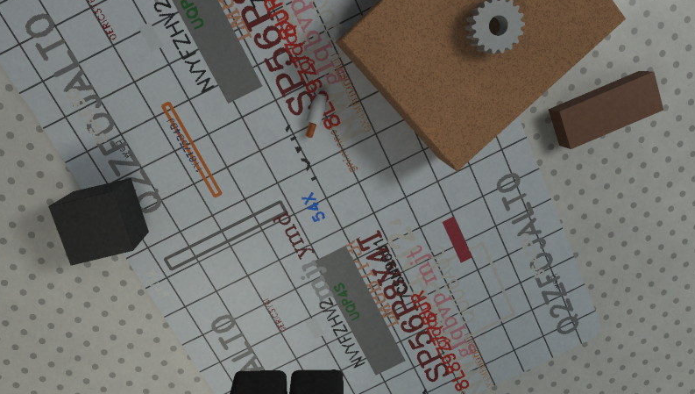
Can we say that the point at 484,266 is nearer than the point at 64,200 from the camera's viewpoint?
No

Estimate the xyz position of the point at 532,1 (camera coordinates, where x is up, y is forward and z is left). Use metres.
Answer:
(0.122, 0.345, -0.115)

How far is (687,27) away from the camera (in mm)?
412

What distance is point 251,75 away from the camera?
39.1cm

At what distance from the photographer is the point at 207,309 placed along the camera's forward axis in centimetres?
43.0

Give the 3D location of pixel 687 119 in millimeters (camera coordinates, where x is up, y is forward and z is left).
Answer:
(60, 430, -264)

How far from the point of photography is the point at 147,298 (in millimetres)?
425

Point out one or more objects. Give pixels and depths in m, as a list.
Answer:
- plug (315,114): 0.392 m
- block (606,109): 0.403 m
- gear (505,19): 0.335 m
- box (465,78): 0.353 m
- cube (99,221): 0.364 m

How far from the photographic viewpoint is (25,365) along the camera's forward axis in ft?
1.408

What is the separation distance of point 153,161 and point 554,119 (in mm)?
296

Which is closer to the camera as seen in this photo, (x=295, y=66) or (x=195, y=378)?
(x=295, y=66)

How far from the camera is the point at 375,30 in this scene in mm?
341

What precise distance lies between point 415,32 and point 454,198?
0.456 ft

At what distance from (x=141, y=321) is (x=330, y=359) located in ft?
0.496

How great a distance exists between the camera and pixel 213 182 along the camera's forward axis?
0.407 metres

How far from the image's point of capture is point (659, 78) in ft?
1.377

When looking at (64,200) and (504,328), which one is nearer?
(64,200)

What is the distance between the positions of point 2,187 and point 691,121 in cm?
51.6
